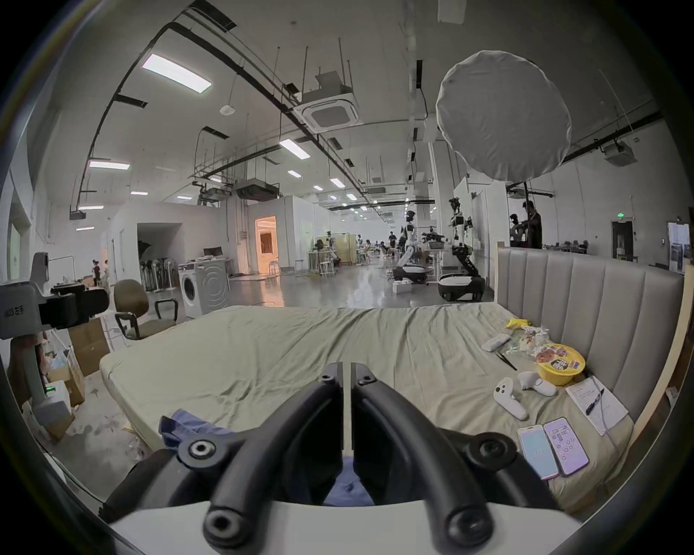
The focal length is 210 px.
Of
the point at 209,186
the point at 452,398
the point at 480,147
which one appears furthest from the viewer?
the point at 209,186

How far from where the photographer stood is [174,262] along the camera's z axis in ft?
18.222

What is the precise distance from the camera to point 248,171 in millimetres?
6879

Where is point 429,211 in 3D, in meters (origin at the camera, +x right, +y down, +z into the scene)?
(3.069, -2.442, 6.974)

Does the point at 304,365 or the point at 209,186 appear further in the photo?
the point at 209,186

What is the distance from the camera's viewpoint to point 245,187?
20.080 feet

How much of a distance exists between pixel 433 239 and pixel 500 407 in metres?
2.746

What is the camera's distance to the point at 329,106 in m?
2.602

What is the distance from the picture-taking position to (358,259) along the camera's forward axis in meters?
7.610

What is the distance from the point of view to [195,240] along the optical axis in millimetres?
5959

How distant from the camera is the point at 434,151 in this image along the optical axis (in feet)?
16.962

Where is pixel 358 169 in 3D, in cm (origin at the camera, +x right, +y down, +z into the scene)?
(45.3, -451.6, 781.4)

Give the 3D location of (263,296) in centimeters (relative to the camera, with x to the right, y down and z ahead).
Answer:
(-180.7, 39.5, 417.9)

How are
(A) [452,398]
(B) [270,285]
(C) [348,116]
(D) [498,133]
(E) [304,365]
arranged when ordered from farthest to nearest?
(B) [270,285] → (C) [348,116] → (D) [498,133] → (E) [304,365] → (A) [452,398]

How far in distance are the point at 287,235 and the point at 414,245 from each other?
16.575 feet

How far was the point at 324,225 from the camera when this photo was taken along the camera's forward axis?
26.286 feet

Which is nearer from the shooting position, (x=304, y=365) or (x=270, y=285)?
(x=304, y=365)

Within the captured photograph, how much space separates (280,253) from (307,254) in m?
1.067

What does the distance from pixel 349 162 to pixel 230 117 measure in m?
5.039

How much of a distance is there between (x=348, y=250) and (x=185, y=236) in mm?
6045

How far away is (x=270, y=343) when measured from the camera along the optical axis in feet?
2.693

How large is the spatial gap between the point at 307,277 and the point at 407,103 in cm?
611.7

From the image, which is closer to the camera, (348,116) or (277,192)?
(348,116)
